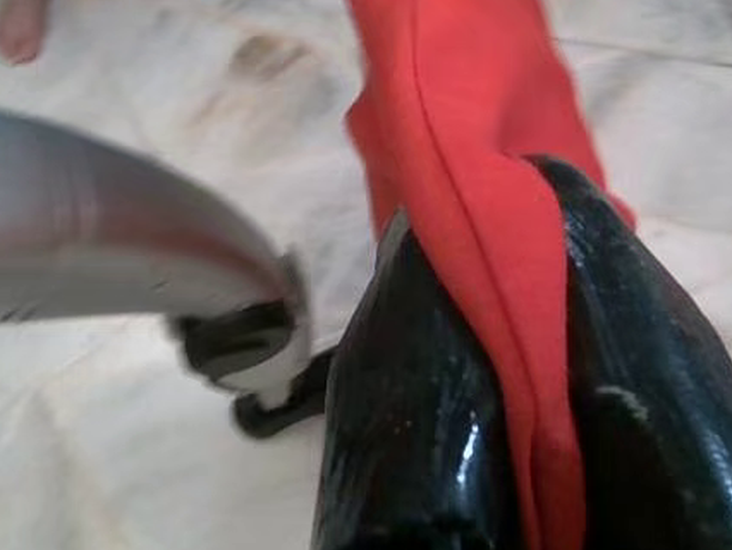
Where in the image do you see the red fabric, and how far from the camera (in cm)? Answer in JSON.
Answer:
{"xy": [456, 124], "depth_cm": 7.4}

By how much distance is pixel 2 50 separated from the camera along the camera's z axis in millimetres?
1066

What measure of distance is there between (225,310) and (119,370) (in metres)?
0.471

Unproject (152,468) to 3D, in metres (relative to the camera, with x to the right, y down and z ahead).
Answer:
(-0.240, 0.217, 0.827)

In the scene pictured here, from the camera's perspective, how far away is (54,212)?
0.315 meters

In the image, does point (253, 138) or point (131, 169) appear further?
point (253, 138)

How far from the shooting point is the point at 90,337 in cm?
90.1

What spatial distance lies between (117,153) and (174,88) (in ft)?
2.261

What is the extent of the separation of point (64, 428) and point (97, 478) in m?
0.077

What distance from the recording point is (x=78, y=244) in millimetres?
331

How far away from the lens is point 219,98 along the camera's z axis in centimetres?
98.0

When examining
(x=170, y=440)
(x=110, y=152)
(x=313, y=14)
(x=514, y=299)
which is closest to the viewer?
(x=514, y=299)

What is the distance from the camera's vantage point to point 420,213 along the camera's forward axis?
2.64 inches

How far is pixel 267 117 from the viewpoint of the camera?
951 millimetres

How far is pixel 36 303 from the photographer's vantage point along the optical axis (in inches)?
13.69

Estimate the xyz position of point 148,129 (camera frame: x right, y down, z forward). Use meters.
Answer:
(-0.301, -0.203, 0.980)

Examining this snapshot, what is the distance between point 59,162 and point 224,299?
0.153 meters

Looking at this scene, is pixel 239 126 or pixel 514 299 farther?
pixel 239 126
